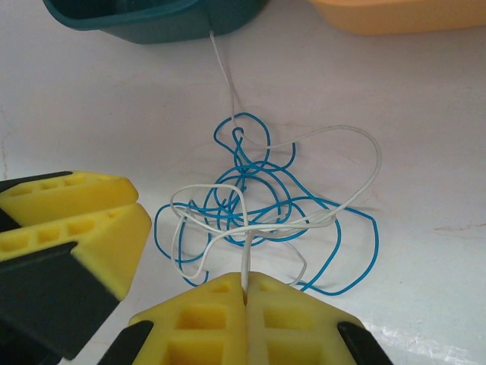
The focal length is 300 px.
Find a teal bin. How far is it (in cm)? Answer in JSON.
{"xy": [142, 22], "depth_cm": 17.2}
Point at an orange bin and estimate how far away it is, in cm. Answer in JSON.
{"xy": [358, 17], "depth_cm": 14.5}
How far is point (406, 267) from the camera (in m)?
0.17
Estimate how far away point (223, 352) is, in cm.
5.5
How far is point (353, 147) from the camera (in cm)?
18.5
